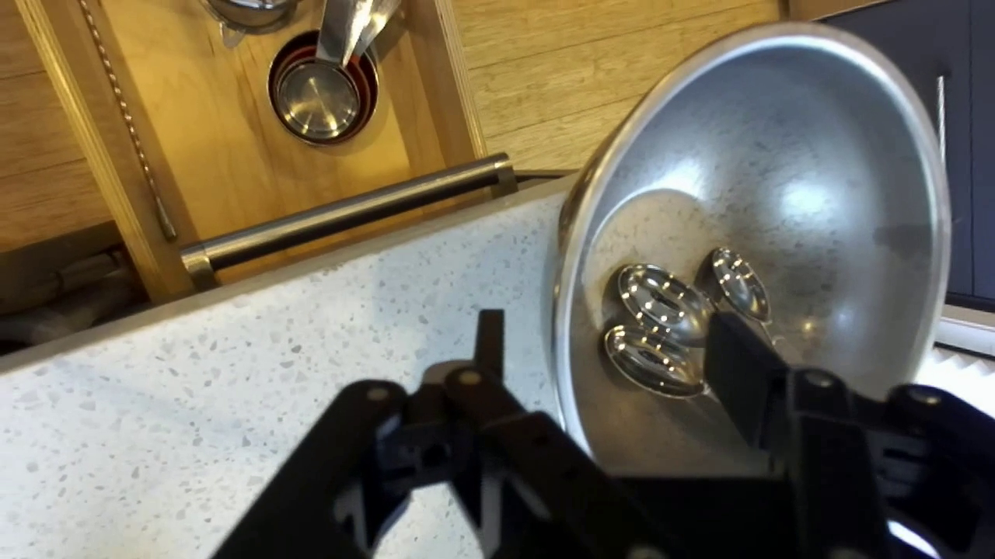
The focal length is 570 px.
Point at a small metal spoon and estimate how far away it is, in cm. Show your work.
Position in the image: (651, 362)
Edge pixels: (604, 338), (704, 388)
Span in the image = sqrt((704 - 604)^2 + (388 - 338)^2) = 112 px
Actual span: about 4.8 cm
Distance from the camera = focal length * actual span / span in the image = 570 * 4.8 / 112 = 24.4 cm
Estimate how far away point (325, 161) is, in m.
0.50
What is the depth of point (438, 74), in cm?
47.5
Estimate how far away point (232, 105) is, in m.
0.46
